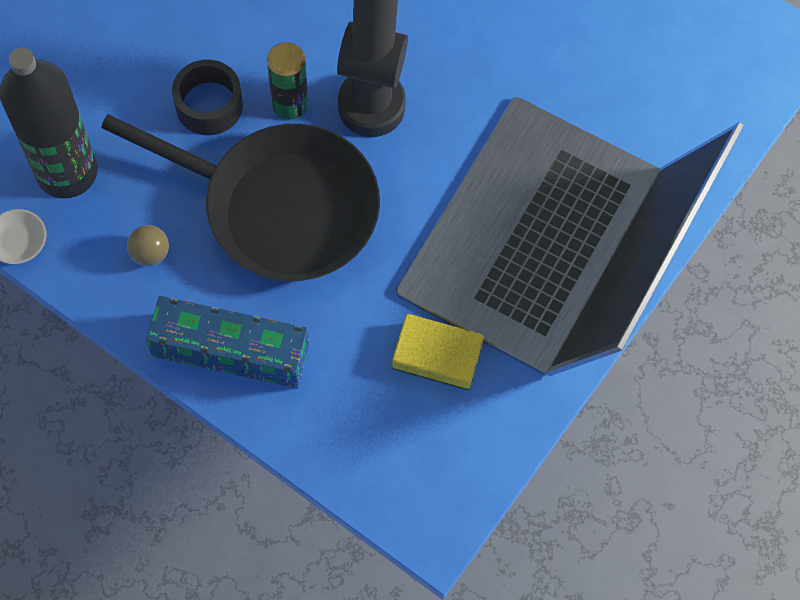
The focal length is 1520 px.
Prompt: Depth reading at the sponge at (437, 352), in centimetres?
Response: 203 centimeters

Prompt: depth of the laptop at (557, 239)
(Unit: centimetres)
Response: 212 centimeters

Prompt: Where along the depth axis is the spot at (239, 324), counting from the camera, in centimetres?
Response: 200 centimeters

